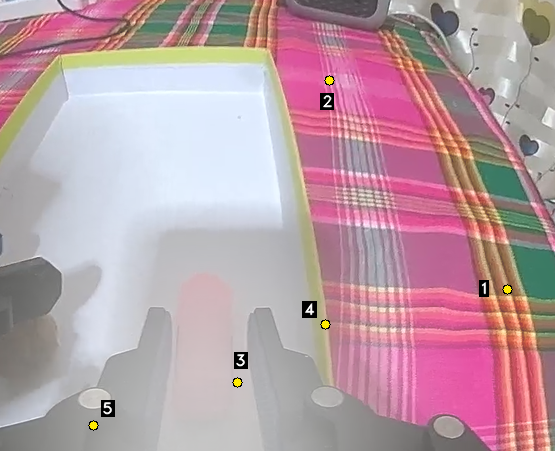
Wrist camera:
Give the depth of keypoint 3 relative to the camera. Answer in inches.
5.4 in.
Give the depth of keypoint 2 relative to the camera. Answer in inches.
12.1 in.
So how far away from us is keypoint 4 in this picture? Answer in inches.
4.8 in.
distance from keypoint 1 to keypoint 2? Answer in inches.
8.1 in.
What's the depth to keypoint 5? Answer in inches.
2.5 in.
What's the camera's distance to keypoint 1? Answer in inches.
7.1 in.
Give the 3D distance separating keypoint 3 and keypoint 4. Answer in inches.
1.6 in.
